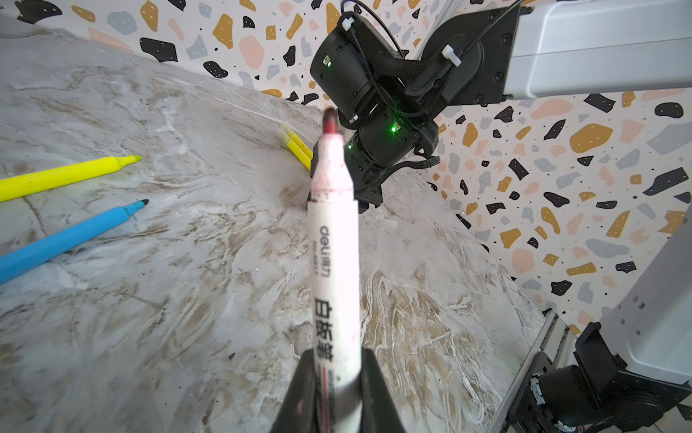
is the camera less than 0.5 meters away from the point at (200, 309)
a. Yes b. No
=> a
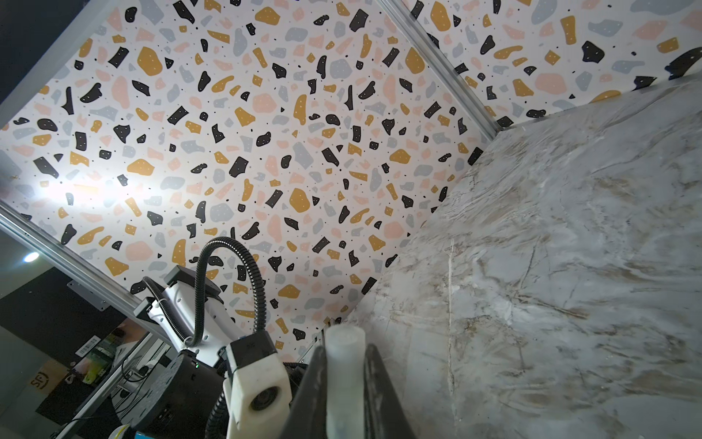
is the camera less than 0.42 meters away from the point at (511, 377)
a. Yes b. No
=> a
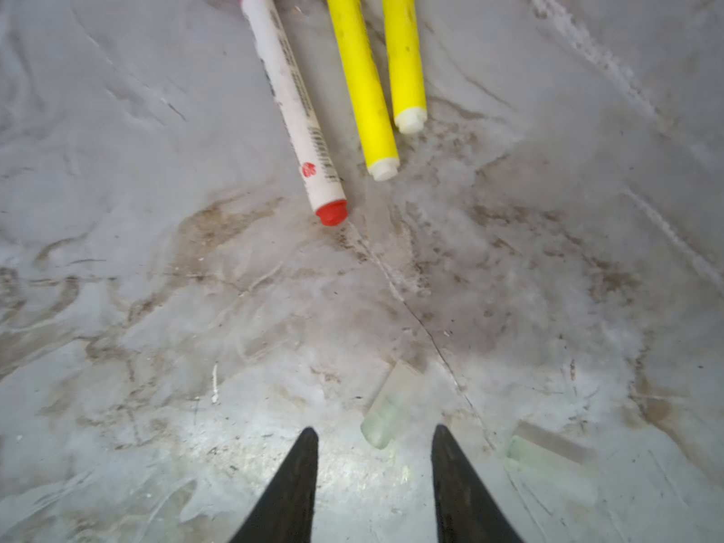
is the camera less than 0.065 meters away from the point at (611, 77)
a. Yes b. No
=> b
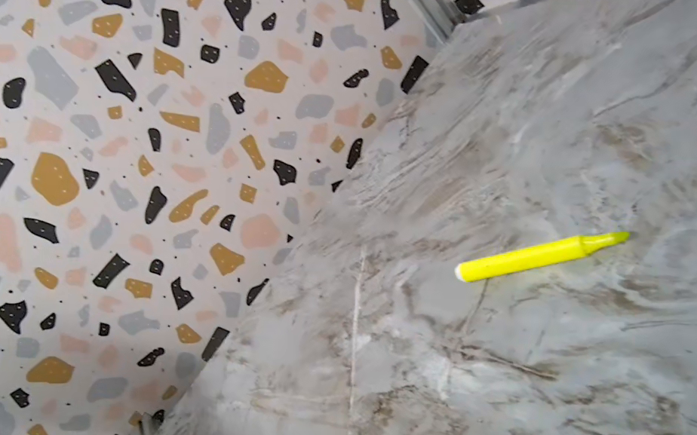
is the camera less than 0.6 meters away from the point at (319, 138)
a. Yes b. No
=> b
